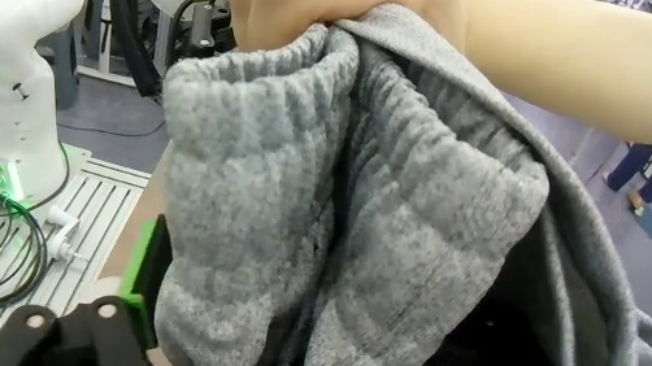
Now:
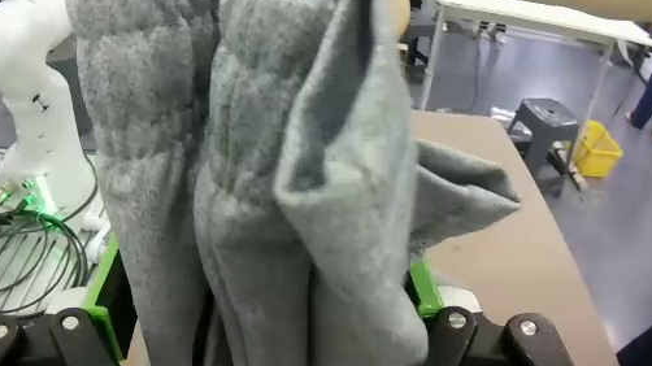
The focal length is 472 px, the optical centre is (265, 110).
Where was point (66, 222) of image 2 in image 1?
[32, 211]
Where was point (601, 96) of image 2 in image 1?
[583, 155]
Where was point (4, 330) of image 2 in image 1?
on the gripper
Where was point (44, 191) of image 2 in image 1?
[14, 177]
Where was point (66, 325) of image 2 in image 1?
on the gripper
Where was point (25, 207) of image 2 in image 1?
out of view
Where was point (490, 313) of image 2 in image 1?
out of view
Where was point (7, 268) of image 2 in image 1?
out of view
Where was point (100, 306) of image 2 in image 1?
on the gripper
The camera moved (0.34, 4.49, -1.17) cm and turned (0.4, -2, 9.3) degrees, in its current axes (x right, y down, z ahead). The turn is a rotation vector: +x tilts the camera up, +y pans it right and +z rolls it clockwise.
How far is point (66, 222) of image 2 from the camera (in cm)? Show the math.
Match in image 1: (32, 211)
Lens distortion: too large to triangulate
Estimated depth ≈ 75.9 cm
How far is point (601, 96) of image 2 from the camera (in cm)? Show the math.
Match in image 1: (583, 155)
Lens distortion: too large to triangulate
Estimated depth ≈ 296.6 cm
